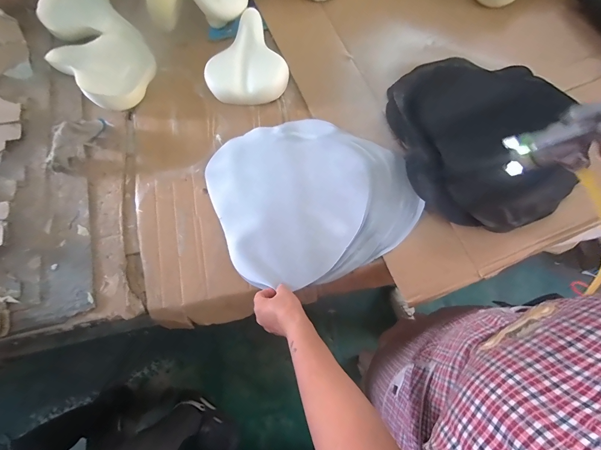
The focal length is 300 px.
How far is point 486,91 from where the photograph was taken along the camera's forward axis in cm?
58.9

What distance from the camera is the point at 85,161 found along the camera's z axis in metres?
0.688

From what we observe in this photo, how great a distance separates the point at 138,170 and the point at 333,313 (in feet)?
2.958

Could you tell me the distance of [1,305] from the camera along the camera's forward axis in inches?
22.75

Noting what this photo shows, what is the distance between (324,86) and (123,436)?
4.539 feet

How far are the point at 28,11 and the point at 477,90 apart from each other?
1122 mm

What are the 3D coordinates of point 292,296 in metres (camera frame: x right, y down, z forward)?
(-0.014, 0.120, 0.496)

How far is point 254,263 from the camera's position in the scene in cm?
58.3

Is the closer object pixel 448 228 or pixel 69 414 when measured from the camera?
pixel 448 228

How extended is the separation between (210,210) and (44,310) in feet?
1.231

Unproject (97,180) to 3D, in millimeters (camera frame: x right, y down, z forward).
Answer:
(-459, -100, 673)

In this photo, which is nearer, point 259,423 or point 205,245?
point 205,245

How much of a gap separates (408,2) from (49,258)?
106.6 cm

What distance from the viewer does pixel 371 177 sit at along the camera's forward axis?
610mm

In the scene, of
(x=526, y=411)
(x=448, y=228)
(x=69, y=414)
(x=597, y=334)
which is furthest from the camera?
(x=69, y=414)

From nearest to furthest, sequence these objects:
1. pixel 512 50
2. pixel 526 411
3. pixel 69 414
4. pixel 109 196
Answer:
pixel 526 411 < pixel 109 196 < pixel 512 50 < pixel 69 414

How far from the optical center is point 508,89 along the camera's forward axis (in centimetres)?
58.6

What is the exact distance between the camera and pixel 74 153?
2.219ft

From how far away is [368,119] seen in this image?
68.9cm

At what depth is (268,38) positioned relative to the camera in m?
0.757

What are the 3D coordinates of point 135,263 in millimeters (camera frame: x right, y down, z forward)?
(-347, 80, 624)

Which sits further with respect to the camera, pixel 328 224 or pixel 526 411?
pixel 328 224

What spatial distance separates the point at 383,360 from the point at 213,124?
69.9 centimetres
